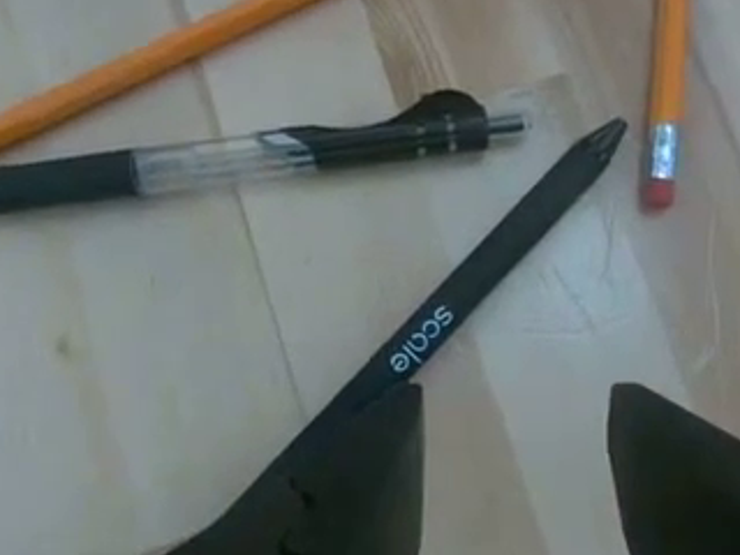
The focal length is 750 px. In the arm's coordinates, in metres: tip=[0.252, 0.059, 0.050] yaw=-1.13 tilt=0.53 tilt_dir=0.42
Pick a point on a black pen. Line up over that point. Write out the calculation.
Black pen: pixel (422, 336)
Spot straight below the gripper: (490, 412)
Gap right in the image ≈ -0.016 m
Gap up in the image ≈ 0.016 m
Image right, in the arm's axes = (cos(yaw), sin(yaw)) = (cos(-1.13), sin(-1.13)) = (0.427, -0.904)
Image up, in the arm's axes = (-sin(yaw), cos(yaw)) = (0.904, 0.427)
Move = gap right * image right + gap up * image up = -0.016 * (0.427, -0.904) + 0.016 * (0.904, 0.427) = (0.008, 0.021) m
Goal = tip + move = (0.252, 0.059) + (0.008, 0.021) = (0.260, 0.080) m
Length of the move = sqrt(0.008^2 + 0.021^2) = 0.022 m
Lined up already (within 0.02 m)? 0.022 >= 0.02, so no
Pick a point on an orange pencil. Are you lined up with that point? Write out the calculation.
Orange pencil: pixel (179, 47)
Spot straight below the gripper: (490, 412)
Gap right in the image ≈ -0.076 m
Gap up in the image ≈ 0.088 m
Image right, in the arm's axes = (cos(yaw), sin(yaw)) = (cos(-1.13), sin(-1.13)) = (0.427, -0.904)
Image up, in the arm's axes = (-sin(yaw), cos(yaw)) = (0.904, 0.427)
Move = gap right * image right + gap up * image up = -0.076 * (0.427, -0.904) + 0.088 * (0.904, 0.427) = (0.047, 0.106) m
Goal = tip + move = (0.252, 0.059) + (0.047, 0.106) = (0.299, 0.165) m
Length of the move = sqrt(0.047^2 + 0.106^2) = 0.116 m
Lined up (within 0.02 m)? 0.116 >= 0.02, so no
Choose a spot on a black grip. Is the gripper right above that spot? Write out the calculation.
Black grip: pixel (91, 176)
Spot straight below the gripper: (490, 412)
Gap right in the image ≈ -0.092 m
Gap up in the image ≈ 0.053 m
Image right, in the arm's axes = (cos(yaw), sin(yaw)) = (cos(-1.13), sin(-1.13)) = (0.427, -0.904)
Image up, in the arm's axes = (-sin(yaw), cos(yaw)) = (0.904, 0.427)
Move = gap right * image right + gap up * image up = -0.092 * (0.427, -0.904) + 0.053 * (0.904, 0.427) = (0.009, 0.106) m
Goal = tip + move = (0.252, 0.059) + (0.009, 0.106) = (0.261, 0.165) m
Length of the move = sqrt(0.009^2 + 0.106^2) = 0.106 m
Lined up (within 0.02 m)? 0.106 >= 0.02, so no
